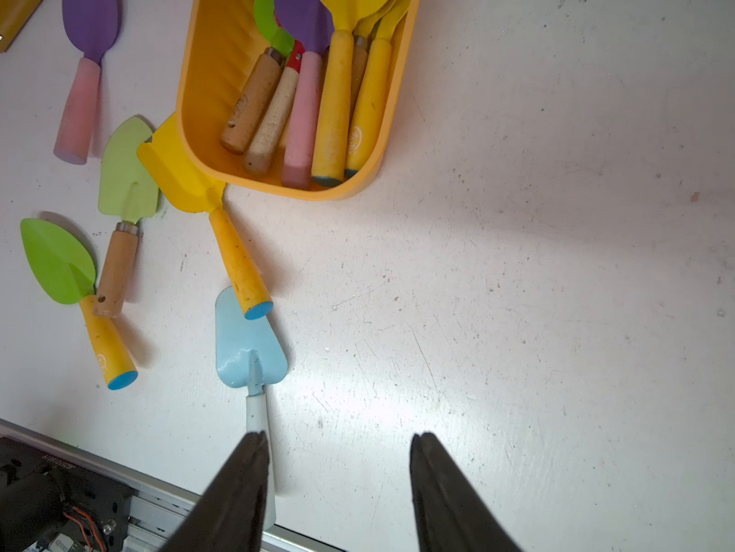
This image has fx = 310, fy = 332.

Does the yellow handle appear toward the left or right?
left

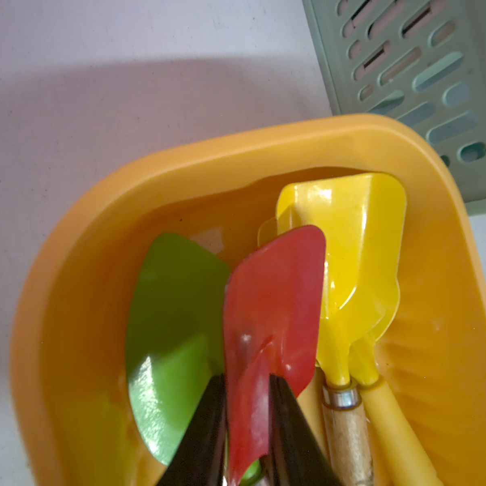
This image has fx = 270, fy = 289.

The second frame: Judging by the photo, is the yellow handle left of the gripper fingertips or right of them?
right

